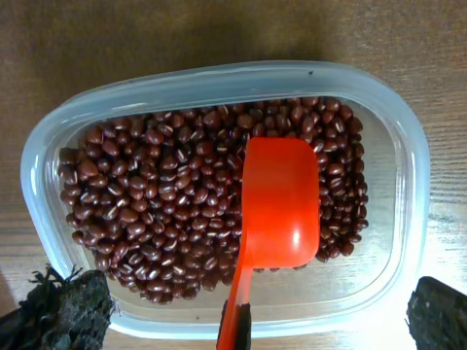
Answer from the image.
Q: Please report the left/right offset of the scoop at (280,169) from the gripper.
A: Right by 0.6 cm.
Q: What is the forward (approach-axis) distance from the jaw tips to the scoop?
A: 4.2 cm.
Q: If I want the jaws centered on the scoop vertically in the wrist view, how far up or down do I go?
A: Up by 2.1 cm.
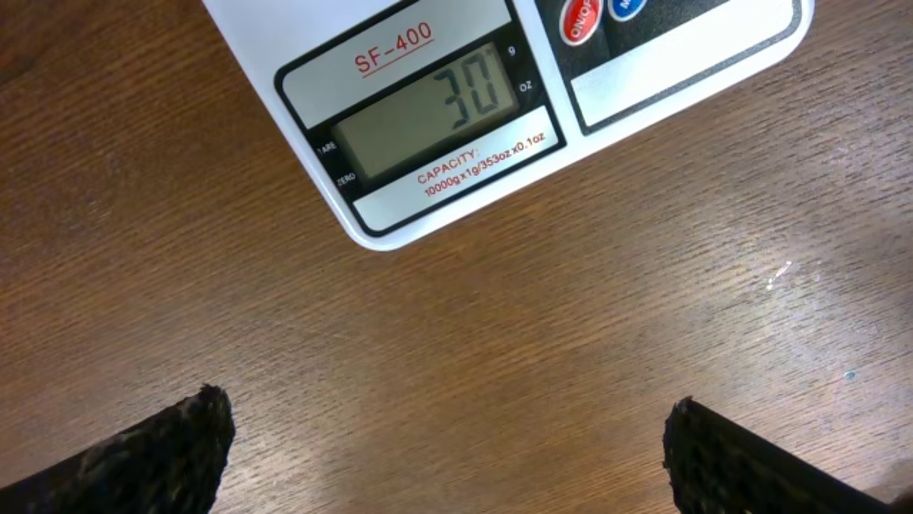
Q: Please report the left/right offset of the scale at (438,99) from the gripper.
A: Left by 0.5 cm.
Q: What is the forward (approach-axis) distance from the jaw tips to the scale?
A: 6.9 cm.
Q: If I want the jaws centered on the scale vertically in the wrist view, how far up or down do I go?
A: Up by 5.5 cm.
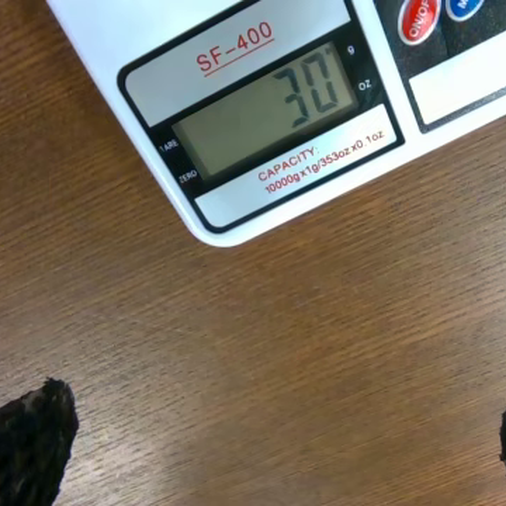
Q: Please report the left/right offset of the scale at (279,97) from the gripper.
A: Left by 0.5 cm.
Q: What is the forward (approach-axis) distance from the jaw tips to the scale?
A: 6.9 cm.
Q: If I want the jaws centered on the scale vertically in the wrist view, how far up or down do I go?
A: Up by 5.4 cm.
